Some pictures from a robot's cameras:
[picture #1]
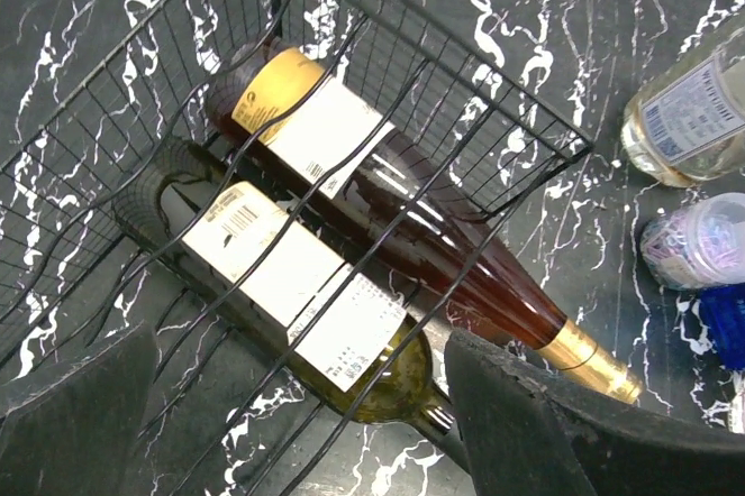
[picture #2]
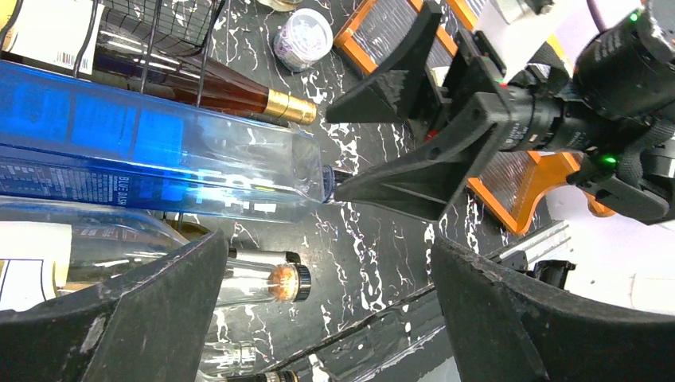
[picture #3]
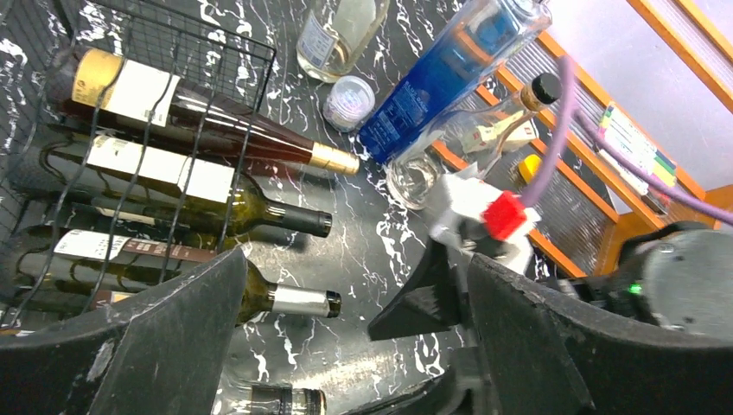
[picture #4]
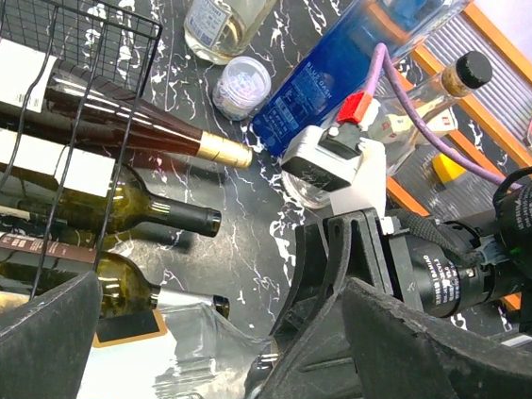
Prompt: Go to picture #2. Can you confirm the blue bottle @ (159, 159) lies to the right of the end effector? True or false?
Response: false

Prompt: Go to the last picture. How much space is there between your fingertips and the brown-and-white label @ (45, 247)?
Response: The fingertips are 212 mm from the brown-and-white label @ (45, 247).

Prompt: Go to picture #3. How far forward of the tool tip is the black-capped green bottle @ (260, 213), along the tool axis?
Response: Close to 168 mm.

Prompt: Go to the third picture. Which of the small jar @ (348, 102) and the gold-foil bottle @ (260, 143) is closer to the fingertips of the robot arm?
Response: It's the gold-foil bottle.

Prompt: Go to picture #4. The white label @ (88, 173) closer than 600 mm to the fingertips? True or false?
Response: true

